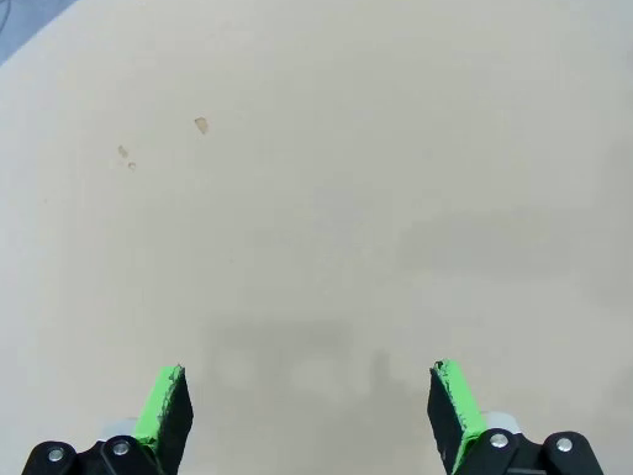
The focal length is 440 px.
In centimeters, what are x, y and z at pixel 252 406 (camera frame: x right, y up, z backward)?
(-3.9, -10.2, -25.5)

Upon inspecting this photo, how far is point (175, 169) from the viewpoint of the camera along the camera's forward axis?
0.283 meters

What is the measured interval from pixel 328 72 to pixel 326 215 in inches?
3.84

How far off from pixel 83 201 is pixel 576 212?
0.334 meters

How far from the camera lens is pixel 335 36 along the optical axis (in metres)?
0.286

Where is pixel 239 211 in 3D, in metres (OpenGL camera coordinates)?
(-0.048, 0.016, -0.274)

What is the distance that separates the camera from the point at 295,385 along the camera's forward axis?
255 millimetres

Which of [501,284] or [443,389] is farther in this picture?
[501,284]

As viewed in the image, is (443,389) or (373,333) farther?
(373,333)

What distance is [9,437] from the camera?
26.3cm

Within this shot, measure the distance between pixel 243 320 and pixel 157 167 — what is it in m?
0.118

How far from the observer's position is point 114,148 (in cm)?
29.1

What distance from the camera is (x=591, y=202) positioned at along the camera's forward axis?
0.824 ft

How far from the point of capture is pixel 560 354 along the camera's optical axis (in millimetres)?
241

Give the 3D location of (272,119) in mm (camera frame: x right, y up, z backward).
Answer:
(-29, 77, -282)

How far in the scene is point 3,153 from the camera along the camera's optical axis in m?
0.302

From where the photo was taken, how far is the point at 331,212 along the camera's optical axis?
0.269 m

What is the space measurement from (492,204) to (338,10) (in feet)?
0.561

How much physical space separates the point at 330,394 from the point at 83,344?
0.170 m

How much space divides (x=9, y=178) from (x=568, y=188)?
41.0cm
